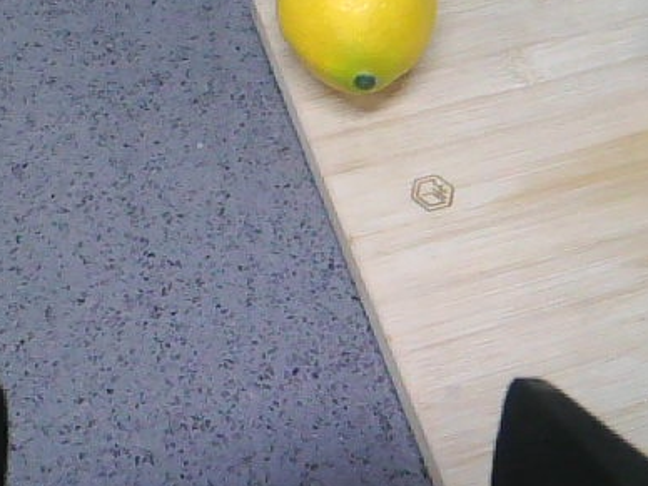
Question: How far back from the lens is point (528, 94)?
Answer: 35.9 centimetres

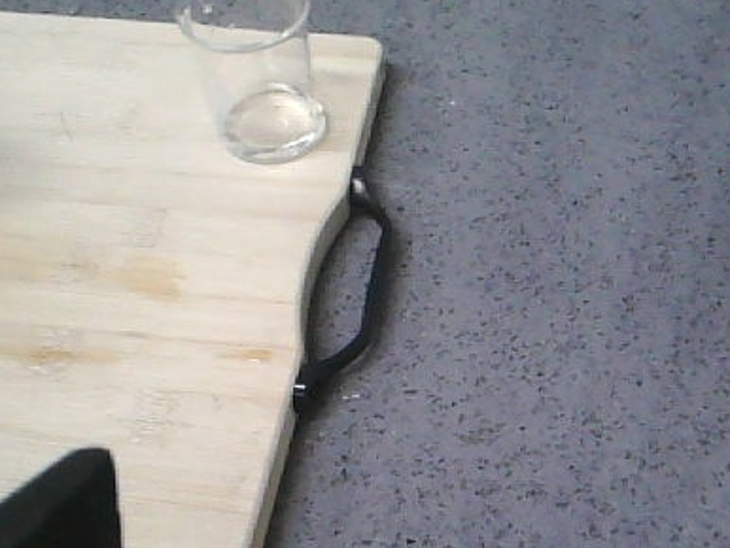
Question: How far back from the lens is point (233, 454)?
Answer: 29.5 centimetres

